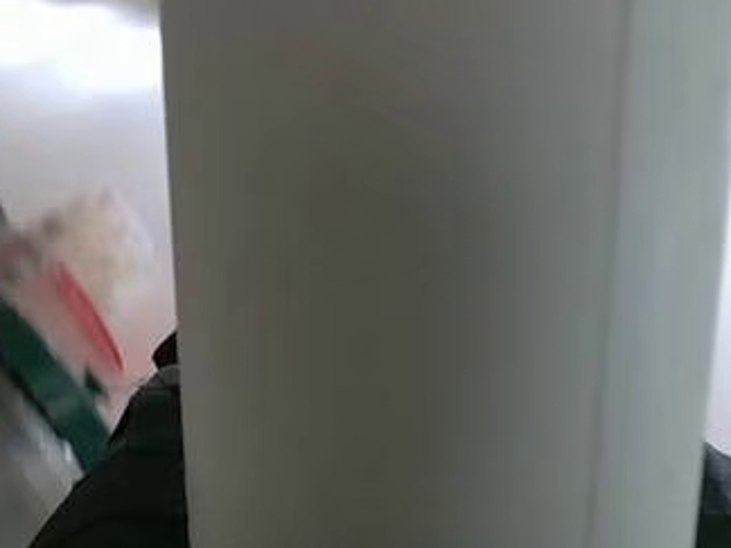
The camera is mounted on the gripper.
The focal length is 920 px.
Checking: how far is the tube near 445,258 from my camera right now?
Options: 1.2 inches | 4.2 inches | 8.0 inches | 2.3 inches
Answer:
2.3 inches
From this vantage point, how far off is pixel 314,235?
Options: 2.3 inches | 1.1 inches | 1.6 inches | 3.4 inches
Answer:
2.3 inches
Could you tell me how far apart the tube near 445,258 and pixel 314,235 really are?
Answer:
0.3 inches
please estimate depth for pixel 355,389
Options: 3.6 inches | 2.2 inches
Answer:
2.2 inches
